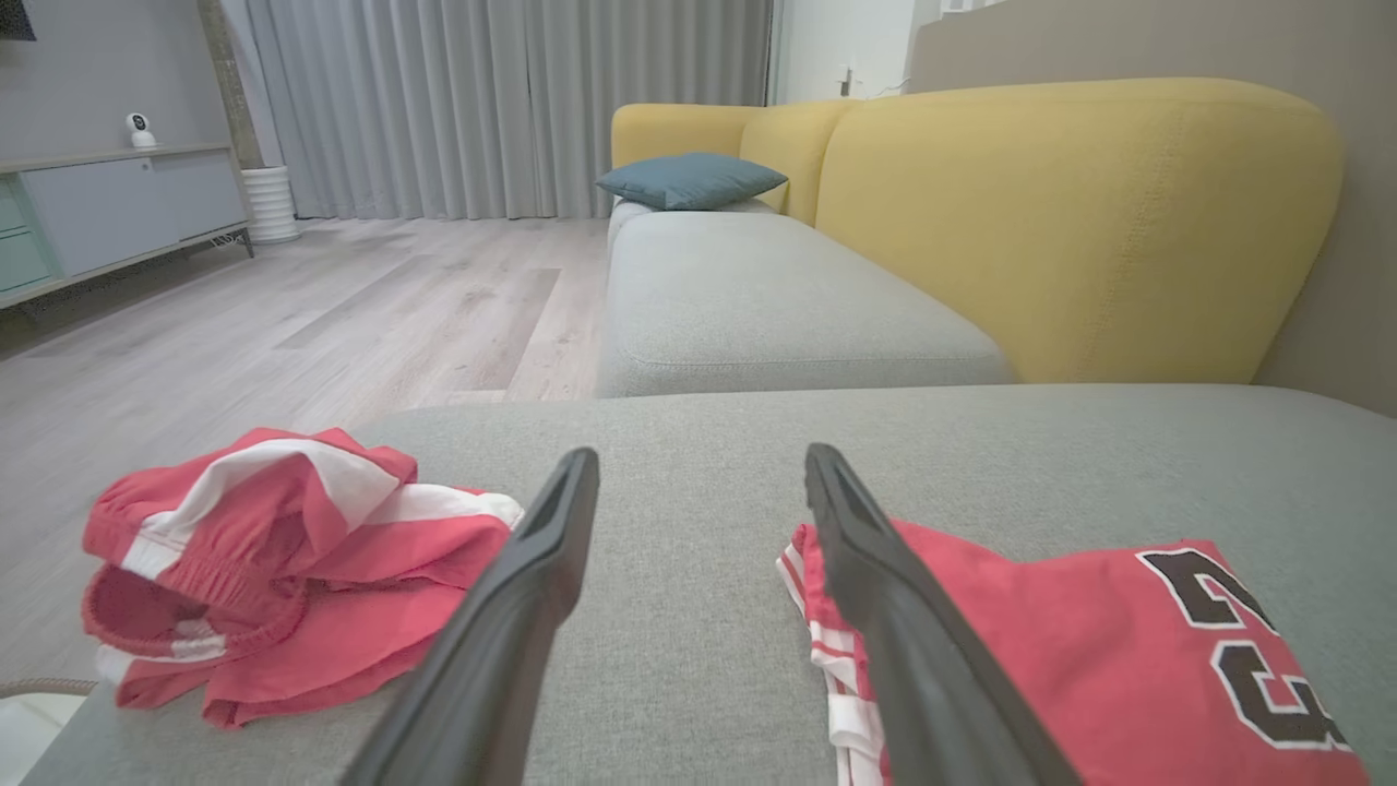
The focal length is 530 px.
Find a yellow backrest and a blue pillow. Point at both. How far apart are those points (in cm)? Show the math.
Yellow backrest: pixel (1103, 211), depth ≈ 62.7 cm
Blue pillow: pixel (695, 181), depth ≈ 165.8 cm
Offset in the image plane ≈ 69.6 cm
Depth offset = 165.8 − 62.7 = 103.1 cm
Distance = √(offset in the image plane² + depth offset²) = √(69.6² + 103.1²) = 124.4 cm
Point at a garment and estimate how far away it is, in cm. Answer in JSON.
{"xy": [298, 560], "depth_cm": 22.9}
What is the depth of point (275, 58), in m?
2.979
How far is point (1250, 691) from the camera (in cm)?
19.8
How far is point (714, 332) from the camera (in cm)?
70.3
